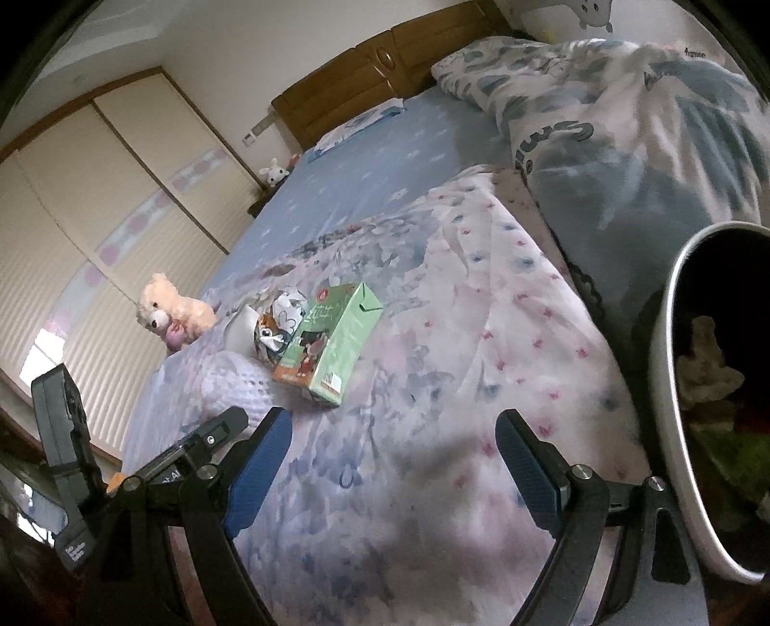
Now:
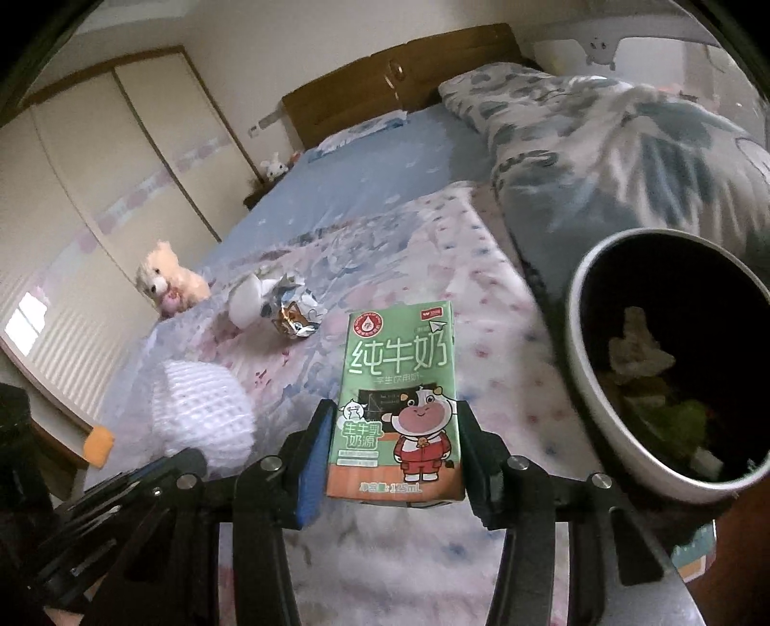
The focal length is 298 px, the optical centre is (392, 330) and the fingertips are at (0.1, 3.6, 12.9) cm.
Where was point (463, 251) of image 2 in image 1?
[499, 264]
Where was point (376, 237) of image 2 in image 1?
[384, 248]
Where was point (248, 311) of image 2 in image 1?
[243, 351]
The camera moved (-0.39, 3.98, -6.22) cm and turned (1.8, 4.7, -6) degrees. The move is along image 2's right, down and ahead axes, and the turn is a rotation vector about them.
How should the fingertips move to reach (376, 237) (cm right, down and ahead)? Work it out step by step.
In image 1: (384, 248)
Lens distortion: too large to triangulate
Estimated depth ≈ 34.7 cm
Right of the camera ≈ -1.9 cm
Down from the camera ≈ -11.3 cm
From the fingertips = (right, down, depth) - fingertips = (-1.9, -11.3, 34.7) - (0.1, 3.6, 12.9) = (-2.0, -14.9, 21.8) cm
Between the fingers? no
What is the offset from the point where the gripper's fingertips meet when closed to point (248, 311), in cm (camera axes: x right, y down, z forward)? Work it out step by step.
In image 1: (243, 351)
Lens distortion: small
With the camera's turn undone = (243, 351) rotated by (-1.8, -4.7, 6) degrees = (209, 344)
Shift in x = 209 - 248 = -39 px
Pixels from centre = 209 - 392 = -183 px
Depth = (focal length * move right - pixels from centre * move ahead) / shift = (298 * (-0.39) - (-183) * (-6.22)) / (-39) = (-116.22 - 1138.26) / (-39) = -1254.48 / (-39) = 32.2 cm
Right of the camera ≈ -17.0 cm
Down from the camera ≈ -2.3 cm
From the fingertips = (right, down, depth) - fingertips = (-17.0, -2.3, 32.2) - (0.1, 3.6, 12.9) = (-17.1, -5.9, 19.3) cm
Between the fingers? no
